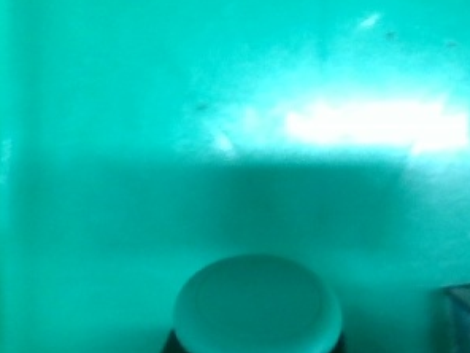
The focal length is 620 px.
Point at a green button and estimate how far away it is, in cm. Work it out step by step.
Location: (256, 317)
Edge pixels: (175, 318), (340, 318)
Size in pixels = 340 - 175 = 165 px
Actual size ≈ 3.9 cm
Depth = focal length · actual size / size in pixels = 620 · 3.9 / 165 = 14.7 cm
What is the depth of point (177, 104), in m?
0.203
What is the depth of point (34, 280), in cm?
20.3
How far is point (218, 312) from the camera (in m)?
0.146
